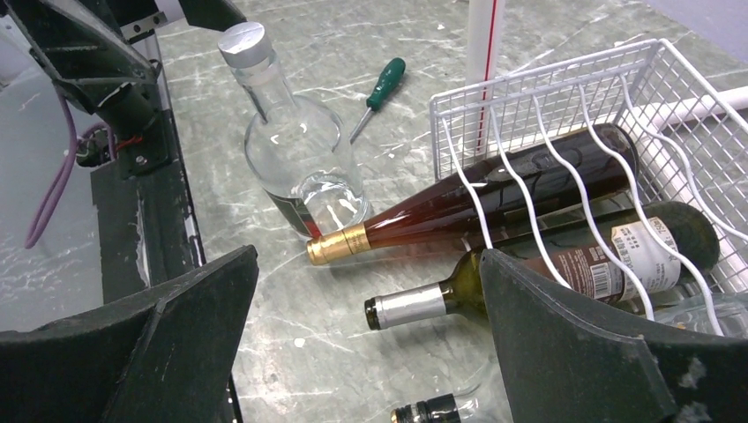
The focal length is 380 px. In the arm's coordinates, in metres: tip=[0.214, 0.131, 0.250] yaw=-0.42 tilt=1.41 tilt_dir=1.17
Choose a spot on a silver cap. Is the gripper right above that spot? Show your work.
Silver cap: pixel (245, 46)
Spot straight below the gripper: (412, 363)
Offset right in the picture ≈ -0.082 m
Offset up in the picture ≈ 0.153 m
Picture right, in the arm's axes = (cos(yaw), sin(yaw)) = (cos(-0.42), sin(-0.42)) = (0.913, -0.408)
Picture up, in the arm's axes = (-sin(yaw), cos(yaw)) = (0.408, 0.913)
Move = offset right · picture right + offset up · picture up = -0.082 · (0.913, -0.408) + 0.153 · (0.408, 0.913) = (-0.012, 0.173) m
Goal = tip + move = (0.214, 0.131) + (-0.012, 0.173) = (0.202, 0.304) m
Length of the move = √((-0.012)² + 0.173²) = 0.173 m
Lined up (within 0.02 m)? 0.173 ≥ 0.02, so no
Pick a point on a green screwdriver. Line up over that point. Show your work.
Green screwdriver: pixel (393, 70)
Spot straight below the gripper: (412, 363)
Offset right in the picture ≈ -0.008 m
Offset up in the picture ≈ 0.374 m
Picture right, in the arm's axes = (cos(yaw), sin(yaw)) = (cos(-0.42), sin(-0.42)) = (0.913, -0.408)
Picture up, in the arm's axes = (-sin(yaw), cos(yaw)) = (0.408, 0.913)
Move = offset right · picture right + offset up · picture up = -0.008 · (0.913, -0.408) + 0.374 · (0.408, 0.913) = (0.145, 0.345) m
Goal = tip + move = (0.214, 0.131) + (0.145, 0.345) = (0.359, 0.476) m
Length of the move = √(0.145² + 0.345²) = 0.374 m
Lined up already (within 0.02 m)? 0.374 ≥ 0.02, so no
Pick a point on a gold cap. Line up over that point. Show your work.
Gold cap: pixel (344, 242)
Spot straight below the gripper: (412, 363)
Offset right in the picture ≈ -0.060 m
Offset up in the picture ≈ 0.107 m
Picture right, in the arm's axes = (cos(yaw), sin(yaw)) = (cos(-0.42), sin(-0.42)) = (0.913, -0.408)
Picture up, in the arm's axes = (-sin(yaw), cos(yaw)) = (0.408, 0.913)
Move = offset right · picture right + offset up · picture up = -0.060 · (0.913, -0.408) + 0.107 · (0.408, 0.913) = (-0.011, 0.122) m
Goal = tip + move = (0.214, 0.131) + (-0.011, 0.122) = (0.203, 0.253) m
Length of the move = √((-0.011)² + 0.122²) = 0.122 m
Lined up already (within 0.02 m)? 0.122 ≥ 0.02, so no
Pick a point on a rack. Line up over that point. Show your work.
Rack: pixel (632, 85)
Spot straight below the gripper: (412, 363)
Offset right in the picture ≈ 0.216 m
Offset up in the picture ≈ 0.213 m
Picture right, in the arm's axes = (cos(yaw), sin(yaw)) = (cos(-0.42), sin(-0.42)) = (0.913, -0.408)
Picture up, in the arm's axes = (-sin(yaw), cos(yaw)) = (0.408, 0.913)
Move = offset right · picture right + offset up · picture up = 0.216 · (0.913, -0.408) + 0.213 · (0.408, 0.913) = (0.284, 0.106) m
Goal = tip + move = (0.214, 0.131) + (0.284, 0.106) = (0.498, 0.237) m
Length of the move = √(0.284² + 0.106²) = 0.303 m
Lined up already (within 0.02 m)? 0.303 ≥ 0.02, so no
